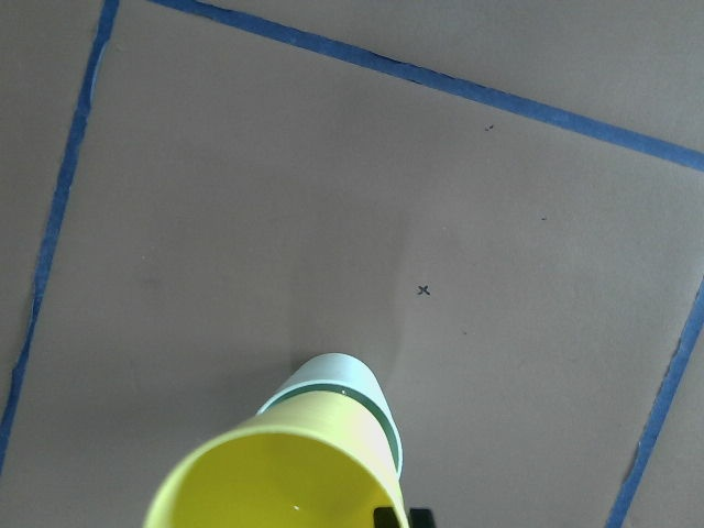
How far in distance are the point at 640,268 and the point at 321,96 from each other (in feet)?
0.73

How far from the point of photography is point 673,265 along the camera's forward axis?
31.1cm

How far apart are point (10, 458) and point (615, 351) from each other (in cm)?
40.1

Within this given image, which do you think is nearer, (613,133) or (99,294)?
(613,133)

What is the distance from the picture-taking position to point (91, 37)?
31.0 cm

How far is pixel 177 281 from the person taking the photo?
323 mm

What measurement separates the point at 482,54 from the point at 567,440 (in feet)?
0.81

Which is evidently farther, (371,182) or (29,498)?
(29,498)

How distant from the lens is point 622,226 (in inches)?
12.20

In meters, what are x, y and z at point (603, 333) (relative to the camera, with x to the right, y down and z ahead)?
(0.156, 0.045, 0.317)

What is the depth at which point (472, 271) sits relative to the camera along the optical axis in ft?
1.04

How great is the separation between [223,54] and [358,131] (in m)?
0.09

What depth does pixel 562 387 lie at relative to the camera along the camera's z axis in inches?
12.65

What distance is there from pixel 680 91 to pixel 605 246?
0.10 metres

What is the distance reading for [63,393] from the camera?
1.091ft

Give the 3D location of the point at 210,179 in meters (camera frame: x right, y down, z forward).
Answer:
(-0.089, -0.051, 0.316)

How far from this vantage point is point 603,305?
1.034 ft

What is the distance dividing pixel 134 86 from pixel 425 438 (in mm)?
286

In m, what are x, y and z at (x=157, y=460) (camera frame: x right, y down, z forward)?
(-0.129, 0.131, 0.335)

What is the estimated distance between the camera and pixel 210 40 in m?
0.31

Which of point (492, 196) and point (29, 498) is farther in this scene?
point (29, 498)
